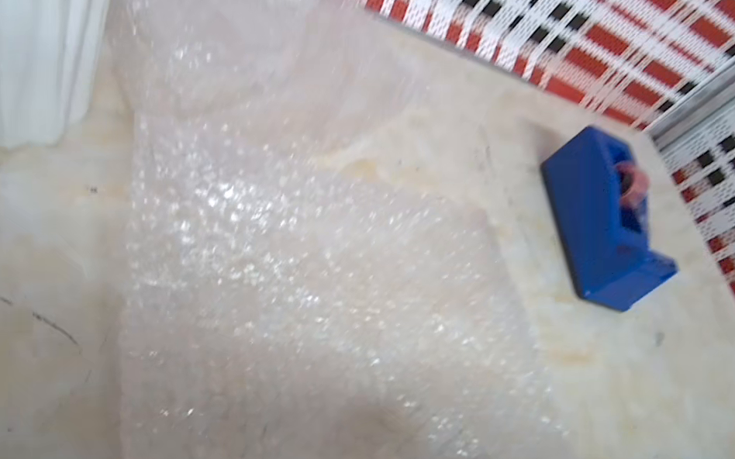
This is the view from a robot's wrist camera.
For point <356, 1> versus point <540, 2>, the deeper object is point <540, 2>.
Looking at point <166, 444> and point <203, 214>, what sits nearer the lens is point <166, 444>.
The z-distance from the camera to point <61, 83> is 0.246 m.
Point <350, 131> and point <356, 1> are 0.155 m apart.
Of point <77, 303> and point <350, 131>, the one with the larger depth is point <350, 131>.
